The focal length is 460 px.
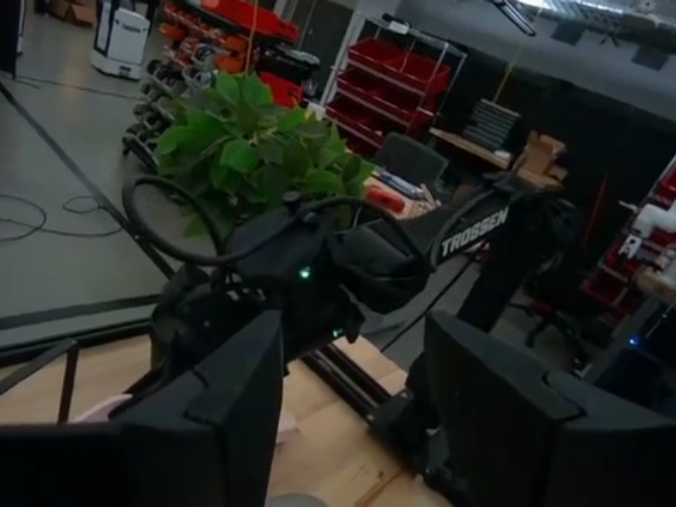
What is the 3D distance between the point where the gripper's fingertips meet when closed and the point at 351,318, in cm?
27.4

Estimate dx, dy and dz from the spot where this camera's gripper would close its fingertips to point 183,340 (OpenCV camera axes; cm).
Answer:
(-11.8, 4.3, 21.7)

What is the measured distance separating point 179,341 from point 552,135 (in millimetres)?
5626

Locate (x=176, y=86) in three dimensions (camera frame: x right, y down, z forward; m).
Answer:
(-1.174, -1.213, 3.254)

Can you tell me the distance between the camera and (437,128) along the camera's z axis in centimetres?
553.4

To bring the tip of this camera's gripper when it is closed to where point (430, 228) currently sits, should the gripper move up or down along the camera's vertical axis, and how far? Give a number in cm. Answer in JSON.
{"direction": "up", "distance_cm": 4.2}

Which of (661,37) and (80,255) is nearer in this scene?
(80,255)

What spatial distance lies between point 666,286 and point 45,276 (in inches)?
114.48

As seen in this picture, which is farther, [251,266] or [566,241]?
[566,241]

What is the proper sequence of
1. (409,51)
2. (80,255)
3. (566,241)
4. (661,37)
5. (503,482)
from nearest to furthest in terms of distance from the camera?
(503,482)
(566,241)
(80,255)
(661,37)
(409,51)

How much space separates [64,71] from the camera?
4.69m

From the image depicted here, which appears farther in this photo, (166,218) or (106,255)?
(166,218)

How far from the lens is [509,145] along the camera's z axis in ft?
17.50

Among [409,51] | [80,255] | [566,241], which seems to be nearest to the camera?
[566,241]

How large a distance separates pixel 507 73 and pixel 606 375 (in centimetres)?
362.9

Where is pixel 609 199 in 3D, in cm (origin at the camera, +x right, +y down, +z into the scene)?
(288.3, -57.7, 496.8)

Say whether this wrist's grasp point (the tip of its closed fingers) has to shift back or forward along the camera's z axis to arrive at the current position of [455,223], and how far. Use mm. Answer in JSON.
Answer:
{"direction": "forward", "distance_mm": 320}

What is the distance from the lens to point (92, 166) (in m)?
3.29

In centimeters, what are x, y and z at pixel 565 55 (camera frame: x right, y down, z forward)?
(235.5, -205.4, 482.4)

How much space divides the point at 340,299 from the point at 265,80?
3130 millimetres

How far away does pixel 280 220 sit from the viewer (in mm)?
331

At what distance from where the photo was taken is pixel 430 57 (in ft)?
16.86

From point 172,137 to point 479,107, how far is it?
5.41m

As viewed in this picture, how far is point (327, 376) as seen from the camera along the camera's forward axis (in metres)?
0.80

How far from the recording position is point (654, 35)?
4.37 m

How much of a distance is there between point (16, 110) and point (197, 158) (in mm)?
4168

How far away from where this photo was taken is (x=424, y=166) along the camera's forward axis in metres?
3.21
